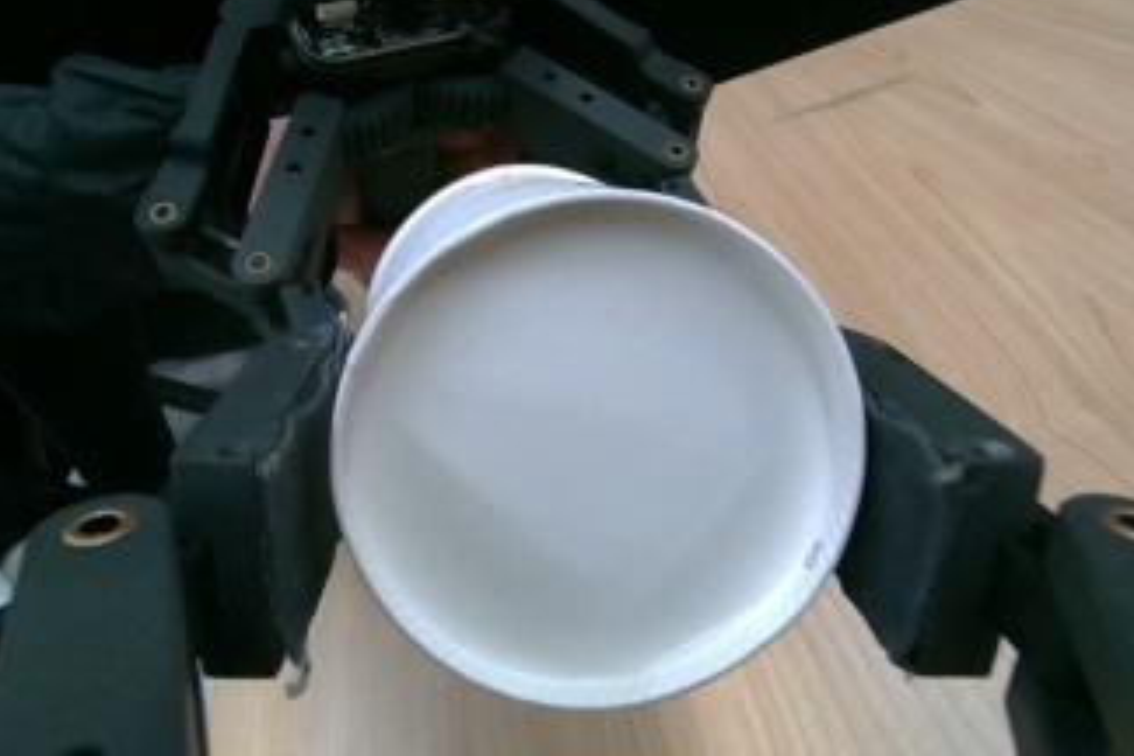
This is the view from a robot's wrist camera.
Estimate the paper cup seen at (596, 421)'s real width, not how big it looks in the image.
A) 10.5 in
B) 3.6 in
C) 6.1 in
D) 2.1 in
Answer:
D) 2.1 in
